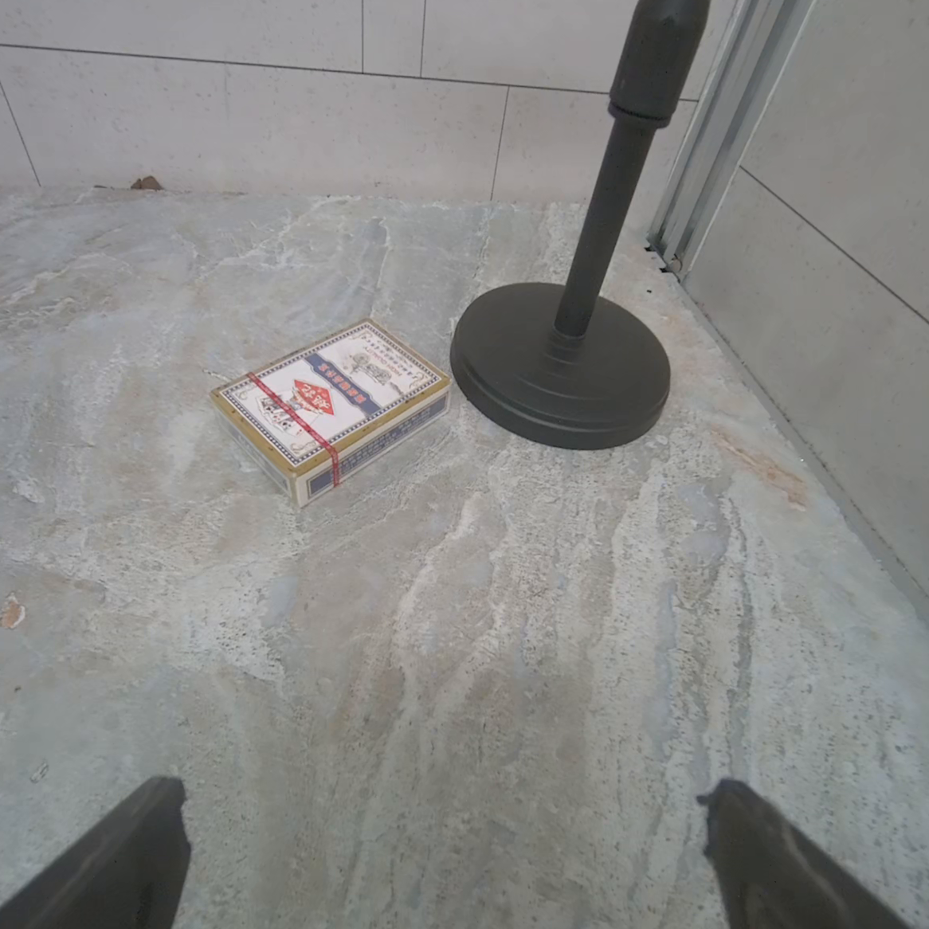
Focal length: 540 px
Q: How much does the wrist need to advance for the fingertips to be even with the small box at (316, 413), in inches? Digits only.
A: 6.3
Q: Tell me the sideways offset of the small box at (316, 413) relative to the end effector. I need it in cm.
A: left by 5.5
